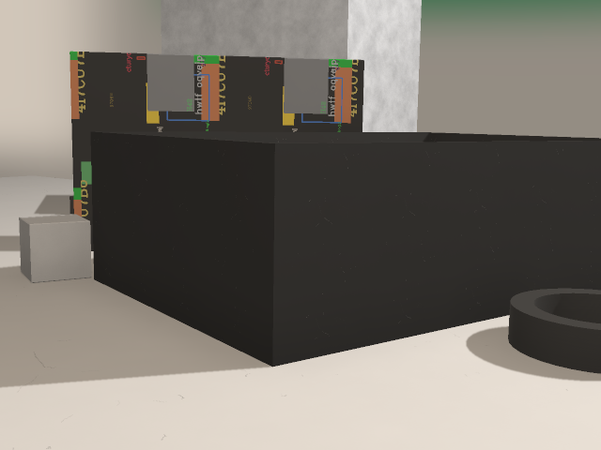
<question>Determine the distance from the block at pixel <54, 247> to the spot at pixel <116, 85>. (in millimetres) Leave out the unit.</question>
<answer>195</answer>
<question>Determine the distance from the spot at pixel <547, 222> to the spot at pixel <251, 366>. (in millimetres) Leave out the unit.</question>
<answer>252</answer>
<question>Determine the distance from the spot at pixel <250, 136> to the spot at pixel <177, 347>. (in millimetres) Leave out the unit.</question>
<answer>285</answer>
